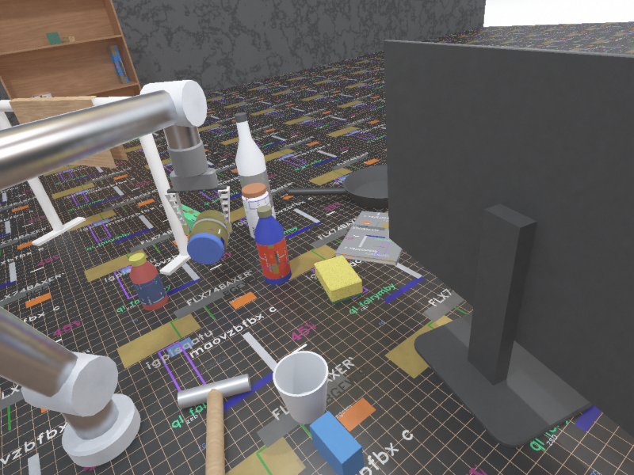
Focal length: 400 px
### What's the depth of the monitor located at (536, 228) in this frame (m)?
approximately 0.457 m

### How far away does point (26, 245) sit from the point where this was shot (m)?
approximately 1.185 m

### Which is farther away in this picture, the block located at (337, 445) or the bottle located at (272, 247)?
the bottle

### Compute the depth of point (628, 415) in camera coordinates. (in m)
approximately 0.418 m

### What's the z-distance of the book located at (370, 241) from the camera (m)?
approximately 0.956 m

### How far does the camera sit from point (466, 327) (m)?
approximately 0.687 m

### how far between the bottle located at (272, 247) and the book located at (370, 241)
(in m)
approximately 0.259 m

